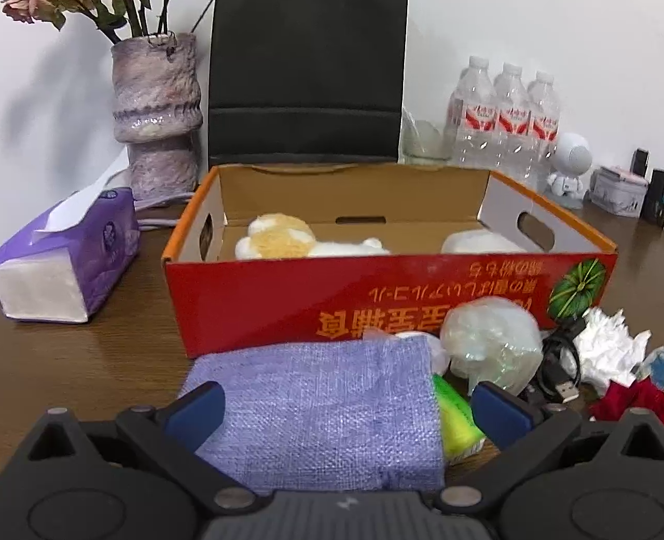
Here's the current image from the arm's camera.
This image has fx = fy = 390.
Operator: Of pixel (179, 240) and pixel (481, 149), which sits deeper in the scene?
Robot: Pixel (481, 149)
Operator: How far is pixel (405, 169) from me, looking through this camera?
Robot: 431 millimetres
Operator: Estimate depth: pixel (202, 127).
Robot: 557 millimetres
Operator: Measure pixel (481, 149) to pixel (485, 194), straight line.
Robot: 163 millimetres
